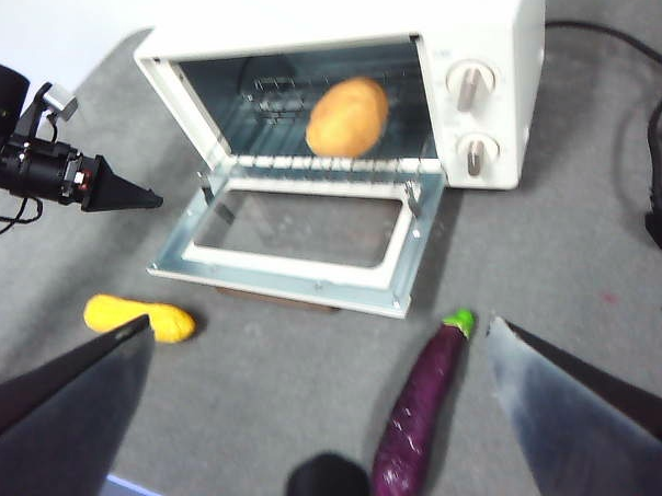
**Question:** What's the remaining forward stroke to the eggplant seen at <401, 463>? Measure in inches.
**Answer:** Roughly 5.7 in.

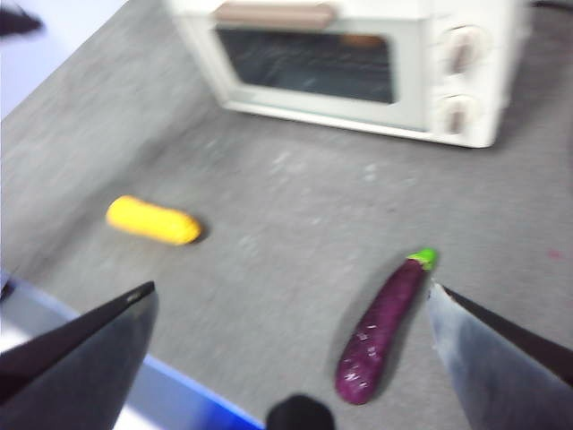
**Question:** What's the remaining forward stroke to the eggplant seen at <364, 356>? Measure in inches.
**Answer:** Roughly 6.2 in.

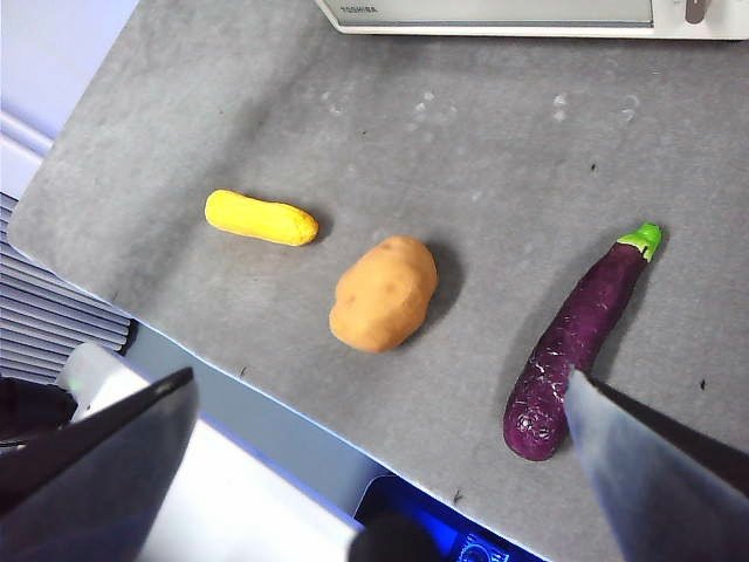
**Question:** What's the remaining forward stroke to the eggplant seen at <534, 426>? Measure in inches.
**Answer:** Roughly 5.5 in.

